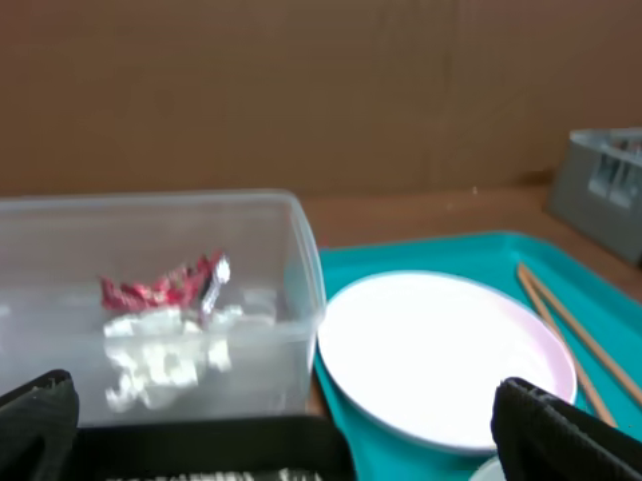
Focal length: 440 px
Where along the depth axis is the point at (452, 106), counting from the camera? (Unit: mm)
Answer:
614 mm
Give me the depth of the point at (32, 51). (Unit: mm)
Answer:
472 mm
How far away does the point at (32, 357) sit from the point where this was shot? (Unit: mm)
Answer:
208 mm
Need depth of the point at (171, 231) from the camera. (Unit: mm)
Answer:
366 mm
is the point at (435, 361) further away than 100 mm from cam
Return a boolean.
Answer:
true
